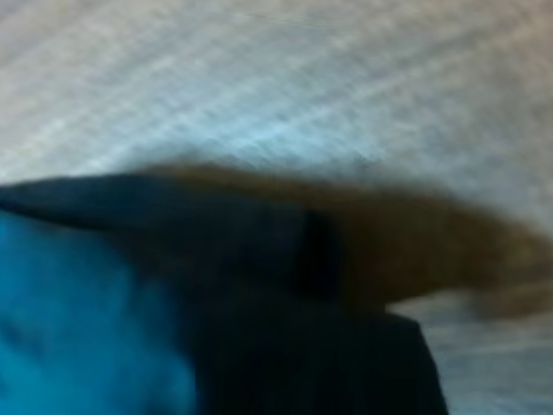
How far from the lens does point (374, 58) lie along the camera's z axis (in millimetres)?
126

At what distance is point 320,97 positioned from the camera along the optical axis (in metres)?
0.134

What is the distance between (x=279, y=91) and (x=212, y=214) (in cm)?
3.2

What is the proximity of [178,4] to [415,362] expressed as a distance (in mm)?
103

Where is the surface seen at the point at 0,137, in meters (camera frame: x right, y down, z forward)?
(-0.088, -0.022, 0.211)

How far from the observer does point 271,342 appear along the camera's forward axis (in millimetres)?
97

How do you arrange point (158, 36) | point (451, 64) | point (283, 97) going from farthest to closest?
point (158, 36) > point (283, 97) > point (451, 64)

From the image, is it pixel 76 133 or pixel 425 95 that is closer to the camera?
pixel 425 95

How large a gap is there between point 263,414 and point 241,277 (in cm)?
2.7

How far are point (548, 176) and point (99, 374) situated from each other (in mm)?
81

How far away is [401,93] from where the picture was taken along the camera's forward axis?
0.404 feet

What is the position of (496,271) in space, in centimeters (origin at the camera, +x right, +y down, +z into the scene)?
(4.0, 1.2, 11.4)

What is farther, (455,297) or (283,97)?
(283,97)

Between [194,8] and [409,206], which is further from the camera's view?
[194,8]

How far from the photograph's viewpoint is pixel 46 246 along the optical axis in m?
0.119

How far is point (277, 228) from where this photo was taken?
4.97 inches

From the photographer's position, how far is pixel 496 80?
0.111 m

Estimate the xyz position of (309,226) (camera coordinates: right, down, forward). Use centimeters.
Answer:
(0.7, 0.4, 12.8)

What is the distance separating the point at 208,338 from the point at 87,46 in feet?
0.371

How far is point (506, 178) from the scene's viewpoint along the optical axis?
112 mm

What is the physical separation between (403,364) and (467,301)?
24 millimetres

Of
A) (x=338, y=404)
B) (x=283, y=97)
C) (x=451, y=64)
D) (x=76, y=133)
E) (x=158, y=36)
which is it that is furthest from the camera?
(x=76, y=133)

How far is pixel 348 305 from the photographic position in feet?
0.440
